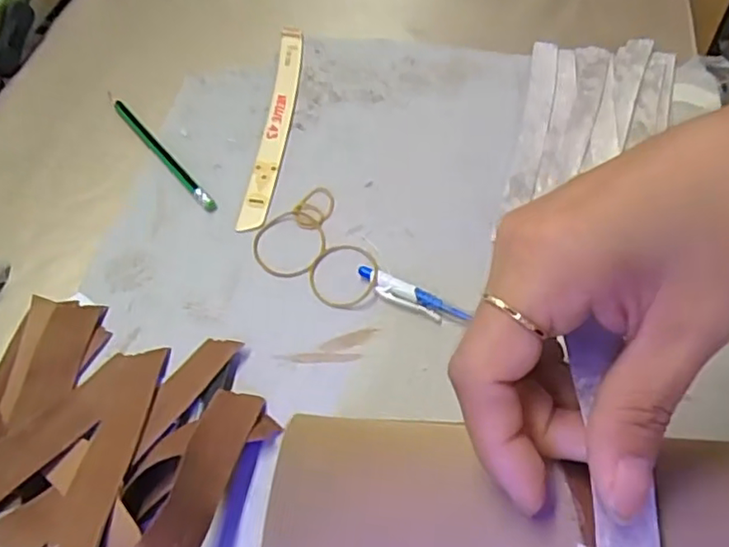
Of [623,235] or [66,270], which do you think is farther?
[66,270]

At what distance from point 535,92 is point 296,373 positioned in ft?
0.896

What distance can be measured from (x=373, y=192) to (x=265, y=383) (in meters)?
0.149

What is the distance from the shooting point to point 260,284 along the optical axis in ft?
1.237

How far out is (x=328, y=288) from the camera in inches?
14.70

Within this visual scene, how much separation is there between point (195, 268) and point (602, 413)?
10.88 inches

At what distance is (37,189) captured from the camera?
0.427m

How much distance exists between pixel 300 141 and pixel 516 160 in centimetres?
15.1

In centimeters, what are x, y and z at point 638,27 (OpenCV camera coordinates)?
(23.2, -20.8, 52.5)

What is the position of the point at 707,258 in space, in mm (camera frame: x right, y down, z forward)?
(88, -4, 159)

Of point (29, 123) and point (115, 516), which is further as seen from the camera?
point (29, 123)

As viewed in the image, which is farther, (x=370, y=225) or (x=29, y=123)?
(x=29, y=123)

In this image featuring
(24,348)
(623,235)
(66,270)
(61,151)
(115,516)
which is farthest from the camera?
(61,151)

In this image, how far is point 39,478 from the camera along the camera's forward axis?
0.301 m

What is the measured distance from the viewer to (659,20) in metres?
0.523

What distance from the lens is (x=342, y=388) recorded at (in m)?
0.340

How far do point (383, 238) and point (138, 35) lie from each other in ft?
0.966

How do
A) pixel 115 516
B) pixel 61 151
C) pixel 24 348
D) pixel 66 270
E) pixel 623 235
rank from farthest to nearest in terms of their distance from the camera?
pixel 61 151 > pixel 66 270 > pixel 24 348 > pixel 115 516 > pixel 623 235

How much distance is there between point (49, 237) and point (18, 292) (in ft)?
0.144

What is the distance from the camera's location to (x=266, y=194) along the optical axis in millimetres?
413

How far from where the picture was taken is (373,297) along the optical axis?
1.205ft

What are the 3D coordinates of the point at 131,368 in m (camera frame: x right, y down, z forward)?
(-0.130, 0.053, 0.348)

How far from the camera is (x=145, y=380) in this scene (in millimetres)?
344
